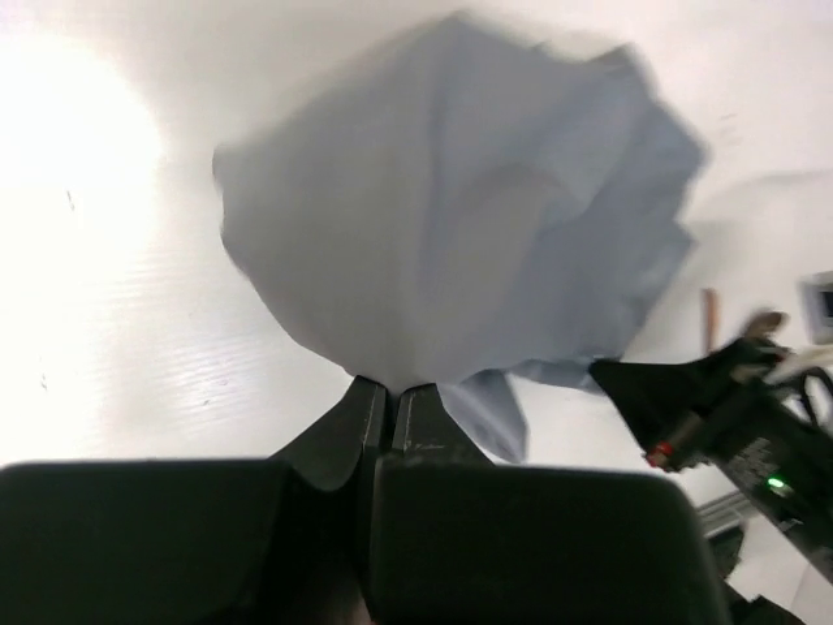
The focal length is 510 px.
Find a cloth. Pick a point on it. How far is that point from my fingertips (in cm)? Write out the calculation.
Where the fingertips would meet: at (395, 374), depth ≈ 14.9 cm
Cloth: at (458, 224), depth ≈ 31.0 cm
Ahead = object depth - fingertip depth = 31.0 - 14.9 = 16.1 cm
Right of the fingertips ≈ 3.2 cm
Down from the fingertips ≈ -7.3 cm
Total distance = √(ahead² + right² + down²) = √(16.1² + 3.2² + (-7.3)²) = 18.0 cm
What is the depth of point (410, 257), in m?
0.298
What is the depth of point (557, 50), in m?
0.306
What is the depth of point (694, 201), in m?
0.400
